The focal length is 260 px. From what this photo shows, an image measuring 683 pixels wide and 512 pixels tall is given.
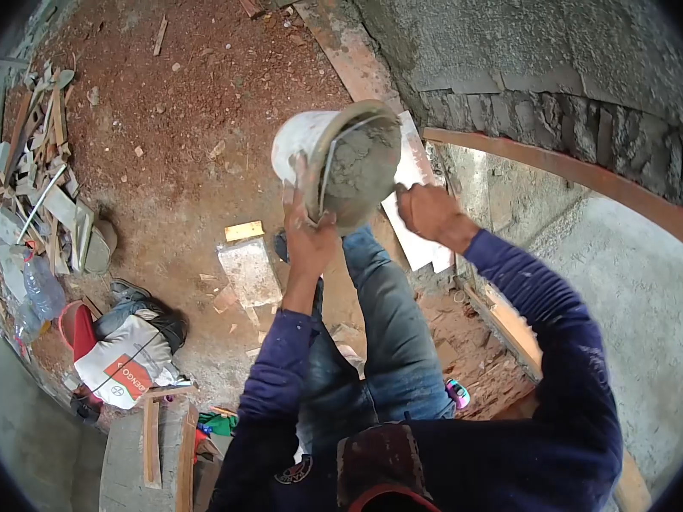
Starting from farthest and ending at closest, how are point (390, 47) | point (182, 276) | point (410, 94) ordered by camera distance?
point (182, 276), point (410, 94), point (390, 47)

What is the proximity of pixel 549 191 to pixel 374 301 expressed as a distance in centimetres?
148.8

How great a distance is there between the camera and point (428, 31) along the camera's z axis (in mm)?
446

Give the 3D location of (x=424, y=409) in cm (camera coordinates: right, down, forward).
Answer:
(16.5, 30.6, 43.6)

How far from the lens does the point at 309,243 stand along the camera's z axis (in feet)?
1.146

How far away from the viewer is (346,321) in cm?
131.0

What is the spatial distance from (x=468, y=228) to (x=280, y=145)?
34.1 cm

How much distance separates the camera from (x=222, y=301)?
1.152 meters

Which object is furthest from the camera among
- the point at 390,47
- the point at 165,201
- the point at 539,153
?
the point at 165,201

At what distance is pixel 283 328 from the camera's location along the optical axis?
0.338 m

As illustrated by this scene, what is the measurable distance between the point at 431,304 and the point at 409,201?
1182mm

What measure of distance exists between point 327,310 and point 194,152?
96.3 centimetres

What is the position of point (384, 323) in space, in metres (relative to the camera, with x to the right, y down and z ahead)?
(0.098, 0.153, 0.578)

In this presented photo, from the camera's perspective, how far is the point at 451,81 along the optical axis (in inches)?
20.62

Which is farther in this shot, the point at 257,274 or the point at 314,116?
the point at 257,274

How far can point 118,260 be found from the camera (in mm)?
955

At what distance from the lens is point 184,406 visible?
144.0cm

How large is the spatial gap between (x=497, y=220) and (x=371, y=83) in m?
0.962

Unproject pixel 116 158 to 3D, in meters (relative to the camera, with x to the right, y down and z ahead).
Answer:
(-0.926, -0.393, 0.718)

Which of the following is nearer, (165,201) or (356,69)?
(356,69)

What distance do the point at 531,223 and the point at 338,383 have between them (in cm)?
146.7

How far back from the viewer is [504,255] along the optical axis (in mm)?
321

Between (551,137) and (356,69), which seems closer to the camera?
(551,137)
